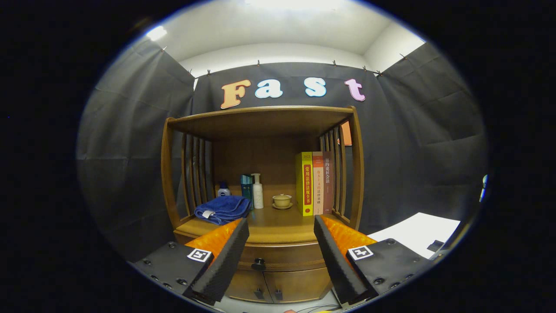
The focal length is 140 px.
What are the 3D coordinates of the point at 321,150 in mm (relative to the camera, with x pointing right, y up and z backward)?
(190, 67, -674)

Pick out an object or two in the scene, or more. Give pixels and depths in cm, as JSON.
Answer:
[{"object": "drawer", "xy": [278, 257], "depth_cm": 29.6}, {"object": "blue towel", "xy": [222, 208], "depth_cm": 43.9}, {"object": "desk", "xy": [278, 226], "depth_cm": 42.0}]

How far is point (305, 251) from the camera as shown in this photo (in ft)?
0.981

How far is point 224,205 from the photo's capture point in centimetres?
45.4

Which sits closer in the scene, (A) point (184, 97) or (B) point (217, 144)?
(B) point (217, 144)

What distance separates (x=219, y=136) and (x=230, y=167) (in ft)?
0.619

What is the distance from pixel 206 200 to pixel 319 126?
60.1cm

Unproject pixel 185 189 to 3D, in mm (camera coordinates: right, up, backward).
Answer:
(-347, -112, -416)

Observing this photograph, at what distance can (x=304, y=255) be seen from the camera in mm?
298

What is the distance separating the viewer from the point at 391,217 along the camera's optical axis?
948mm

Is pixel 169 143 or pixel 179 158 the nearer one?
pixel 169 143

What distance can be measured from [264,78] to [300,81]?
312 mm

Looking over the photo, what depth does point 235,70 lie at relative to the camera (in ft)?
3.334

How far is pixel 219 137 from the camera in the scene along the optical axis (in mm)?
604

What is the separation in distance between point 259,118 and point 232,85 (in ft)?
3.043

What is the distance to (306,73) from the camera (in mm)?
995

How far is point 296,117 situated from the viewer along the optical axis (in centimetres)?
40.4

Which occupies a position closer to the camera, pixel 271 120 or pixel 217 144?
pixel 271 120
